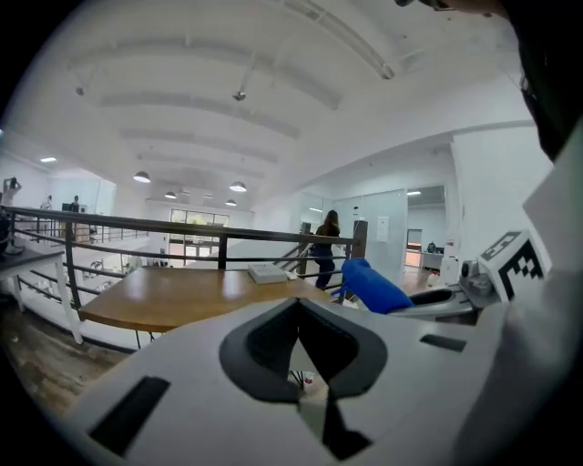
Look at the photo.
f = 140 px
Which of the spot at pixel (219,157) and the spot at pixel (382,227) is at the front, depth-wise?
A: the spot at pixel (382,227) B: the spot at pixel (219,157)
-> A
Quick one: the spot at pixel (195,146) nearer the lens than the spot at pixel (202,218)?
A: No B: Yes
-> B
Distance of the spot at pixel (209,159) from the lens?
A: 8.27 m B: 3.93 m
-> B
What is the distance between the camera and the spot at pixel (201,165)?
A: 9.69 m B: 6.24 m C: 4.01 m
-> C
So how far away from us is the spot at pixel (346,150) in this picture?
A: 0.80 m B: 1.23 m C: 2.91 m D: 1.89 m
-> D
